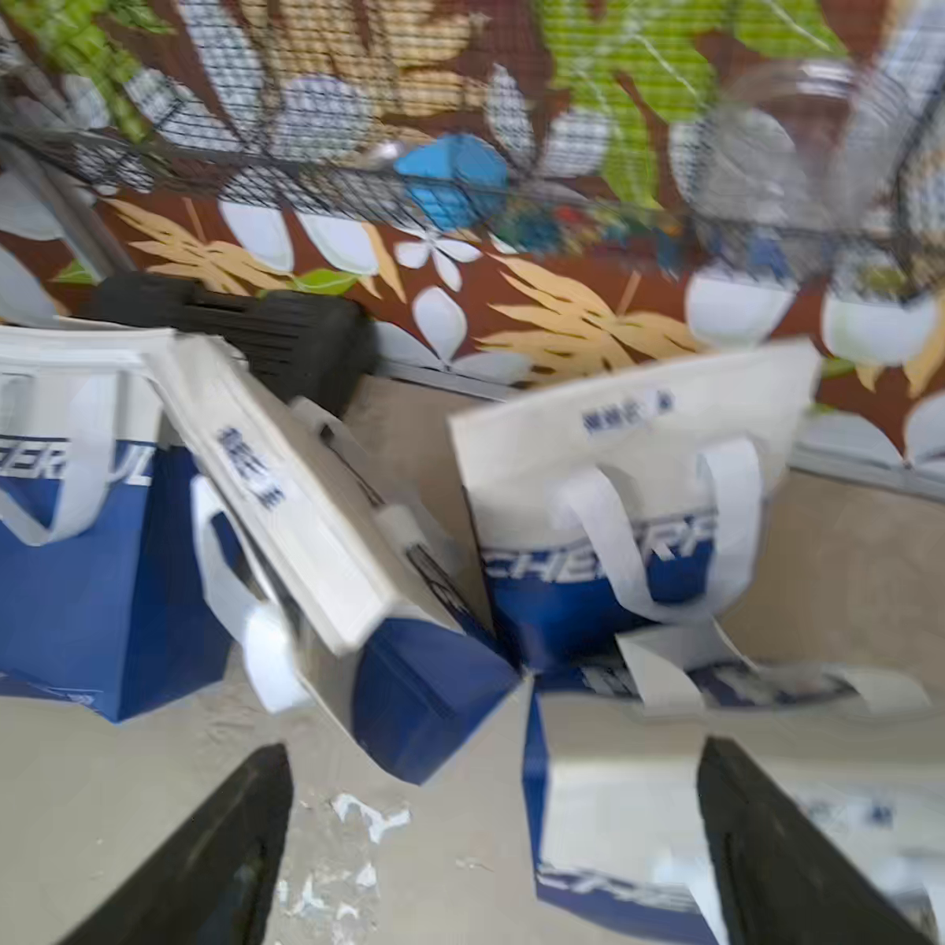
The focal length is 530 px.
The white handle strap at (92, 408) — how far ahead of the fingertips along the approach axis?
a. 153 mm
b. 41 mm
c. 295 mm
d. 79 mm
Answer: c
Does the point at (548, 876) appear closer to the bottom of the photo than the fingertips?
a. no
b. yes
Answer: b
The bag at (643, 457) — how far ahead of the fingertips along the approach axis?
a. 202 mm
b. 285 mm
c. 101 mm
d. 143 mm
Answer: a
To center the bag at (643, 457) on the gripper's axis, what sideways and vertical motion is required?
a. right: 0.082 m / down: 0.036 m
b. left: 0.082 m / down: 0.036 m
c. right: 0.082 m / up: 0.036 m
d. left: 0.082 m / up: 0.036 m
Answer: a
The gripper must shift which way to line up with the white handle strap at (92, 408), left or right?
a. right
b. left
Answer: b
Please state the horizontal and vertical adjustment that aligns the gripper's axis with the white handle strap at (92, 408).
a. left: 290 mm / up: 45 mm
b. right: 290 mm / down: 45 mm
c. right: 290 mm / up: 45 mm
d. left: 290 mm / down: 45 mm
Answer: d
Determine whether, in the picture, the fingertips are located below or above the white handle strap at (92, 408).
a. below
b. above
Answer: a
